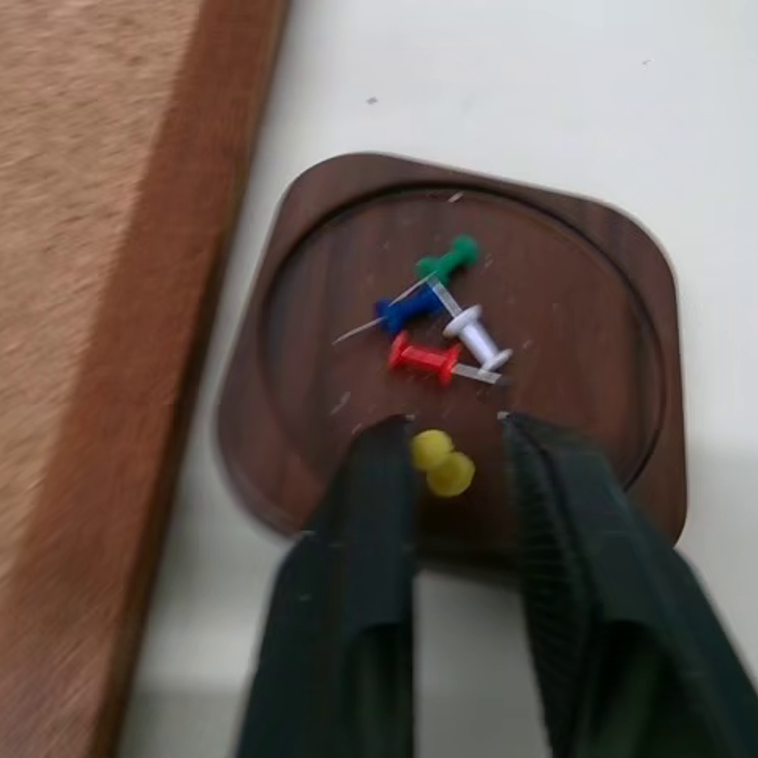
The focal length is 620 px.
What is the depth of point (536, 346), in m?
0.125
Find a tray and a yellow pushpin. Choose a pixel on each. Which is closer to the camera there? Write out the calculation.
Tray: at (613, 318), depth: about 13.0 cm
Yellow pushpin: at (444, 468), depth: about 10.3 cm
Comparison: 10.3 < 13.0
Closer to the camera: yellow pushpin
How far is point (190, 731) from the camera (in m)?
0.093
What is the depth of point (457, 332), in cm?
12.2
